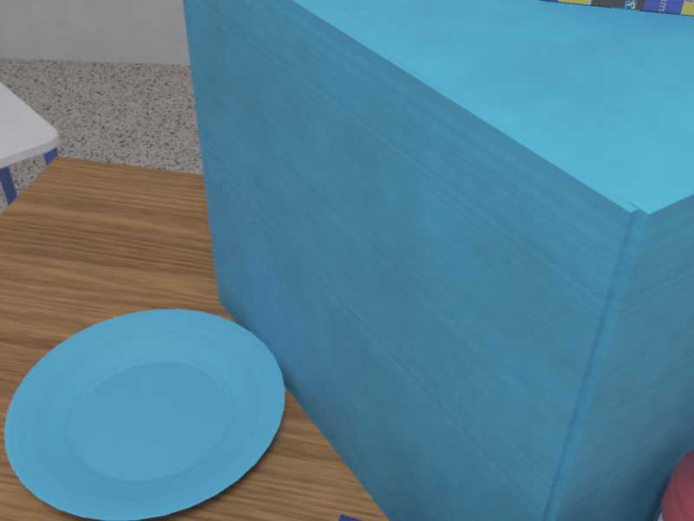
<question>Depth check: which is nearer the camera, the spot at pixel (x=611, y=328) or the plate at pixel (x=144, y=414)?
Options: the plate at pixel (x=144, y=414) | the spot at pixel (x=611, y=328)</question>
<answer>the spot at pixel (x=611, y=328)</answer>
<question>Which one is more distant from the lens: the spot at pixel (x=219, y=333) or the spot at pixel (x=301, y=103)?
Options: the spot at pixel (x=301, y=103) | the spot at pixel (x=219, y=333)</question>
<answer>the spot at pixel (x=219, y=333)</answer>
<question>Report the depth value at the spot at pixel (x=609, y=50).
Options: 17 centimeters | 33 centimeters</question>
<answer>33 centimeters</answer>
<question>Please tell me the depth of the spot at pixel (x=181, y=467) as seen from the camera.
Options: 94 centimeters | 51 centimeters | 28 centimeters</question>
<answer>51 centimeters</answer>
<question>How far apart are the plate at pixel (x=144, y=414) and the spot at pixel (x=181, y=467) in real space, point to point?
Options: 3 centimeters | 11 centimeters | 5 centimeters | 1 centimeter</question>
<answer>5 centimeters</answer>
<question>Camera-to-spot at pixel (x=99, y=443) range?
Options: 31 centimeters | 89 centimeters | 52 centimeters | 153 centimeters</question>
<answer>52 centimeters</answer>
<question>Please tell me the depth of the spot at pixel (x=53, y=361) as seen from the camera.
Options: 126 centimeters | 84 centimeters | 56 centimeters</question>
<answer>56 centimeters</answer>
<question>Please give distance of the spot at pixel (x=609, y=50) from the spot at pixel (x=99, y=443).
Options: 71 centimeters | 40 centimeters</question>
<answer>40 centimeters</answer>
